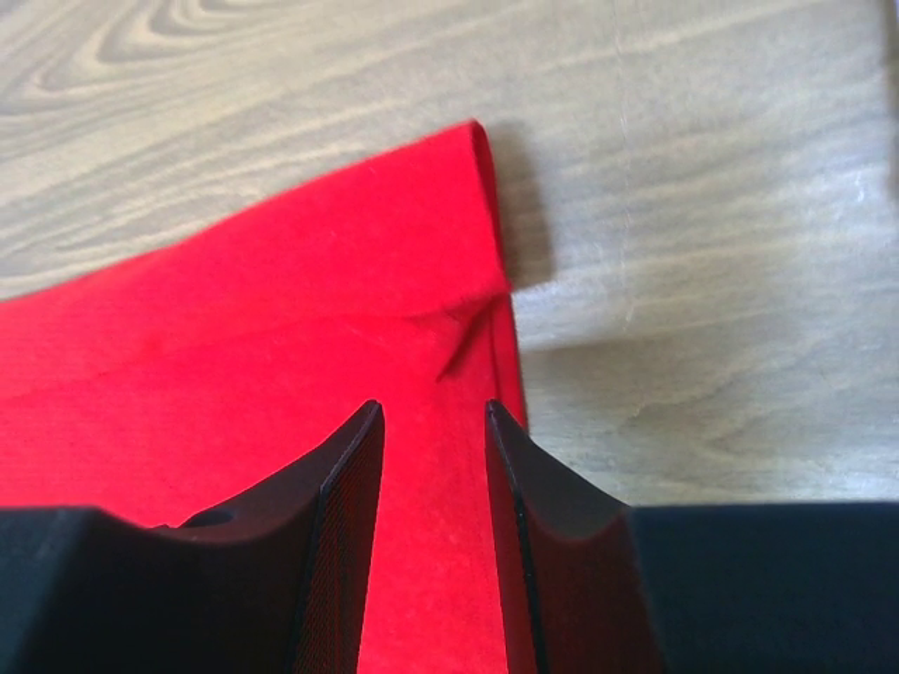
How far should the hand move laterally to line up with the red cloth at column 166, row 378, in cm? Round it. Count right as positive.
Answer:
-13
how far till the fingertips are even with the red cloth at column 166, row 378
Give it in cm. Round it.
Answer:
7
